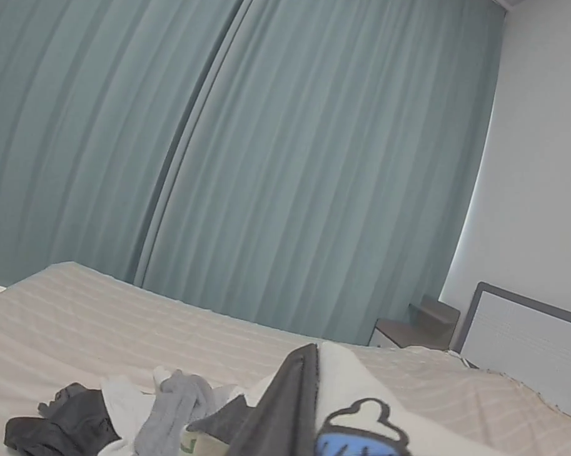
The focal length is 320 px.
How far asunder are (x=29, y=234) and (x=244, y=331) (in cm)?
114.5

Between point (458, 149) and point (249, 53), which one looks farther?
point (458, 149)

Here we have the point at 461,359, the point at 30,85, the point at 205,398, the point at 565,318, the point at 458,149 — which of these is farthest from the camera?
the point at 458,149

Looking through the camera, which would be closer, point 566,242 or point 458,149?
point 566,242

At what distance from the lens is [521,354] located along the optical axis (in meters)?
1.224

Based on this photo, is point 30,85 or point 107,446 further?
point 30,85

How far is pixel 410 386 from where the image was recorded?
3.724 feet

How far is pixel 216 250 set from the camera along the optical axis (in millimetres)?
1571

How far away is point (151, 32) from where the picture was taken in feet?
4.421

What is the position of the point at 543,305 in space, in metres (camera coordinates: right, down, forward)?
(1.146, 0.389, 1.190)

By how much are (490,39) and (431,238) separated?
1.503m

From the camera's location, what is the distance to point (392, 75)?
164.2 cm

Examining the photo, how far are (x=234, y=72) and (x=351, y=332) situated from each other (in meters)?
1.528

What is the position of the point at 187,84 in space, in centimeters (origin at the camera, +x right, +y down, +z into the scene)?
(-48.0, -67.1, 142.0)

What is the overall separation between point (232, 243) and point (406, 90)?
1290 millimetres

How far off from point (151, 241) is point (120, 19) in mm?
1101

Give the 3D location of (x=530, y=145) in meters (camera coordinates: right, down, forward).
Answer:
(1.377, -0.435, 1.480)

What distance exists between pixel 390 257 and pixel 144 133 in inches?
56.95

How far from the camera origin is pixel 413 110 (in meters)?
1.698

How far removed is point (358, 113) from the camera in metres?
1.626

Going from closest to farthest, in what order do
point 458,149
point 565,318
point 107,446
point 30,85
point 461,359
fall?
1. point 107,446
2. point 565,318
3. point 30,85
4. point 461,359
5. point 458,149

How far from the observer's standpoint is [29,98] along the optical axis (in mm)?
1282

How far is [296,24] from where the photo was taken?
149.2 cm
